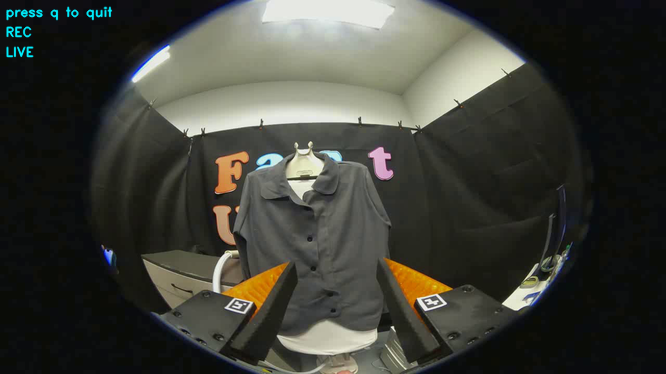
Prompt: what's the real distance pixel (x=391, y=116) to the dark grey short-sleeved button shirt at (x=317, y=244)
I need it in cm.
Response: 242.0 centimetres

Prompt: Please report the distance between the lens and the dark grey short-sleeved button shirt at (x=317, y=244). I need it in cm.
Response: 45.0 centimetres

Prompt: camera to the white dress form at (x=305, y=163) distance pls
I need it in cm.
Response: 54.7 centimetres

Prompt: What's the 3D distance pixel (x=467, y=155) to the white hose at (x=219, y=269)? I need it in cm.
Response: 160.2 centimetres

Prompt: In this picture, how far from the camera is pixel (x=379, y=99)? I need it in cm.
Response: 223.1 centimetres

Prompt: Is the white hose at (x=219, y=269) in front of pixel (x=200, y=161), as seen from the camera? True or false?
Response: true

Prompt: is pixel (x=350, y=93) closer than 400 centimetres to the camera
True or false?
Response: true

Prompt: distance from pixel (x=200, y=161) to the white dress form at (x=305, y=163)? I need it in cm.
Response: 109.5 centimetres

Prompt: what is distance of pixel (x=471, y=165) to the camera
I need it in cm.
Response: 94.7 centimetres

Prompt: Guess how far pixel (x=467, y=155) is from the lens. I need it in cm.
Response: 97.2 centimetres

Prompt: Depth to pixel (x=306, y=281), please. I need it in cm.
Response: 41.2 centimetres

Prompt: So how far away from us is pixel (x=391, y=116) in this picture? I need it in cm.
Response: 217.8 centimetres

